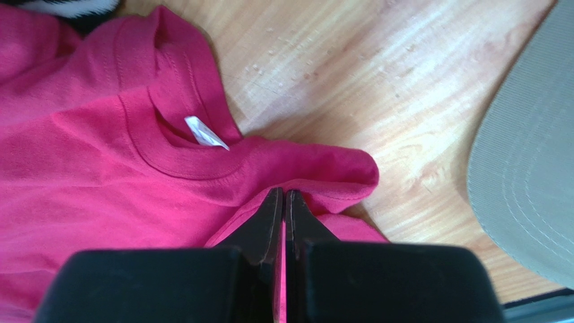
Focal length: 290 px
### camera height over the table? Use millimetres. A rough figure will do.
178 mm

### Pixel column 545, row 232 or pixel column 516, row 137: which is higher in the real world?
Pixel column 545, row 232

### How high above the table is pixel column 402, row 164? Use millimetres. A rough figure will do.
0 mm

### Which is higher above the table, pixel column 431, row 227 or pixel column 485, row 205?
Pixel column 485, row 205

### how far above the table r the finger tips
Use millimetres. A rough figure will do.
63 mm

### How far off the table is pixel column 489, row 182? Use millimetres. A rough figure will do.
21 mm

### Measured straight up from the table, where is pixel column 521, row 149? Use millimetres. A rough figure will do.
18 mm

